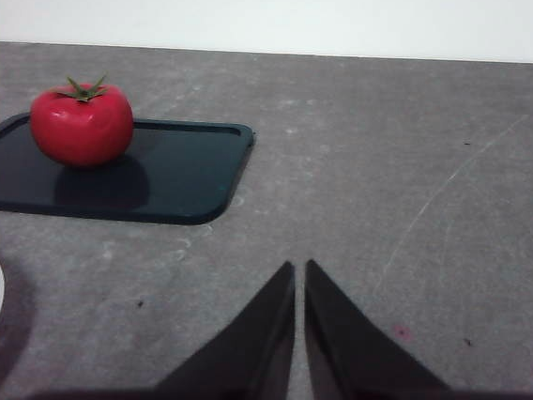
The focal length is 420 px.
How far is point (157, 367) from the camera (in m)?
0.23
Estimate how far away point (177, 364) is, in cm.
23.0
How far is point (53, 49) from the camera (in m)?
0.69
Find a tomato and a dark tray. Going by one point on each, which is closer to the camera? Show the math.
Tomato: at (82, 123), depth ~ 35.0 cm
Dark tray: at (178, 172), depth ~ 38.5 cm
Comparison: 35.0 < 38.5
Answer: tomato
